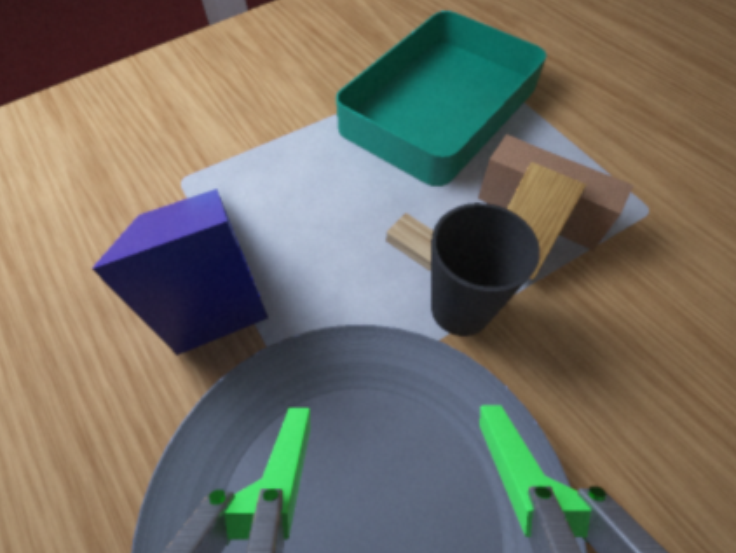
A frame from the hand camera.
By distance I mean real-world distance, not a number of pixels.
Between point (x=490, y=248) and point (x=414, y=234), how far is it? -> 0.078m.
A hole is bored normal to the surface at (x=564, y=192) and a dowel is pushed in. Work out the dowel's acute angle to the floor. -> 45 degrees.
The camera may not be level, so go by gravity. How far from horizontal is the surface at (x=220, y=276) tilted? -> 90 degrees.
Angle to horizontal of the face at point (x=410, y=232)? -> 1 degree.
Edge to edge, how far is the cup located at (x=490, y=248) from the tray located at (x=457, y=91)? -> 0.104m.
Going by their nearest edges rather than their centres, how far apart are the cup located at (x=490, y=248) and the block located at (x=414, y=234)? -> 0.017m.
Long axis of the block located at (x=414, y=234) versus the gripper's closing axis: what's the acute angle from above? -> 41 degrees.
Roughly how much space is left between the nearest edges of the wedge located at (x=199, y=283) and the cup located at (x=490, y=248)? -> 0.124m.
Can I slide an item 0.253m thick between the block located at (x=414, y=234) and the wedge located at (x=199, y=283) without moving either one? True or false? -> False.
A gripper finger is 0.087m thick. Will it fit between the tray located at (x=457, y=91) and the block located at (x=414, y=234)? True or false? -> False.
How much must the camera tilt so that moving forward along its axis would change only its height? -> 31 degrees.
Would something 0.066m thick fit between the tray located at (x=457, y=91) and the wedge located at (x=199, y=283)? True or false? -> True.
